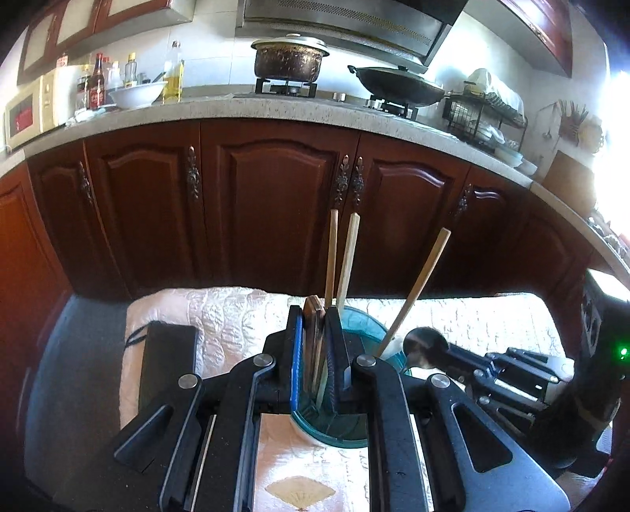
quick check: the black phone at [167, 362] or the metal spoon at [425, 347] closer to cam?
the metal spoon
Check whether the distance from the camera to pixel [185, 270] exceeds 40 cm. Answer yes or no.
yes
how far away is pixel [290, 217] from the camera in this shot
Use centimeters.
68.7 cm
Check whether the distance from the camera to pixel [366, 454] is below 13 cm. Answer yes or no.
no
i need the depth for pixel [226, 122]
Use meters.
0.486 m
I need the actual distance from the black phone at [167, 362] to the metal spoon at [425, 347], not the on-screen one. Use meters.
0.285 m
